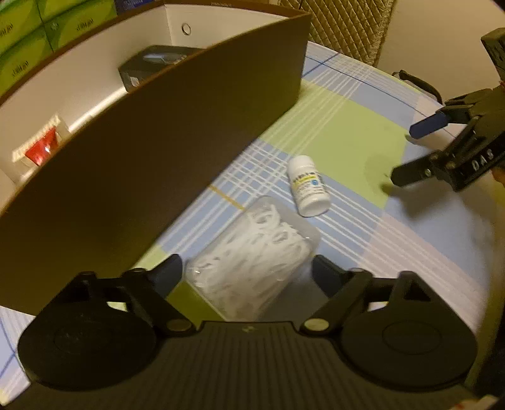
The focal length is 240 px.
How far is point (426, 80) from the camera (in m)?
0.627
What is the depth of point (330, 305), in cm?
6.9
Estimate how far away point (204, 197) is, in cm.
21.0
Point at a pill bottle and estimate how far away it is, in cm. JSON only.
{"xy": [307, 186], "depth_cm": 18.2}
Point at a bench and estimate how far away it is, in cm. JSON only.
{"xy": [347, 132], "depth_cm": 25.2}
